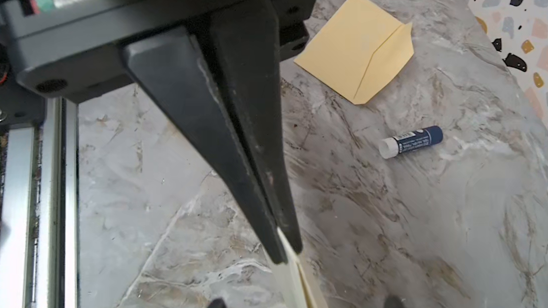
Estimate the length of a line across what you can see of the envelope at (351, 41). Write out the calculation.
Physical size ≈ 14.2 cm
Edges: (328, 21), (393, 77)
Size in pixels = √((393 − 328)² + (77 − 21)²) = 86 px
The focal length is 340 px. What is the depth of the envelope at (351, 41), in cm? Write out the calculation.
Distance from the camera = focal length × physical size / size in pixels = 340 × 14.2 / 86 = 56.1 cm
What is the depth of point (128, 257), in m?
0.329
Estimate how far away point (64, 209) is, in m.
0.336
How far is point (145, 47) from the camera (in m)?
0.092
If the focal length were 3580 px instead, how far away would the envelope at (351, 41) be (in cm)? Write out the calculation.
Distance from the camera = focal length × physical size / size in pixels = 3580 × 14.2 / 86 = 591.1 cm
